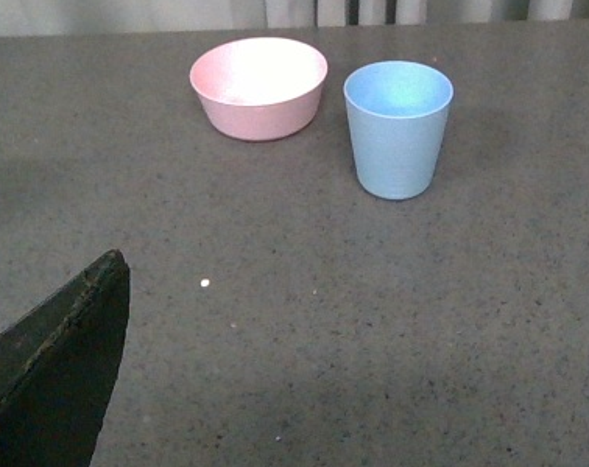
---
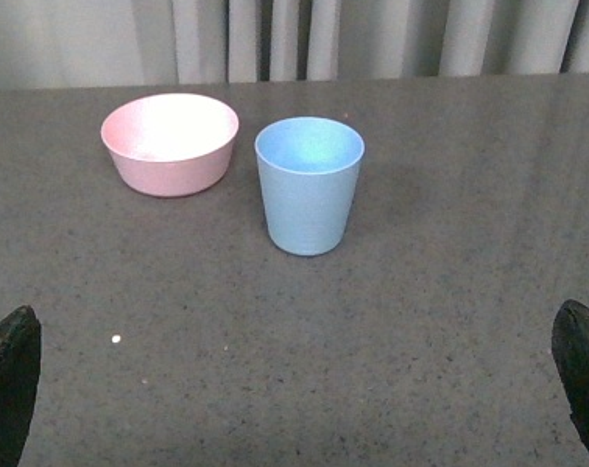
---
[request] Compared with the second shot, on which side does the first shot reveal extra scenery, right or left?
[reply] left
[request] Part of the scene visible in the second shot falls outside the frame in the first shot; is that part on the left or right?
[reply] right
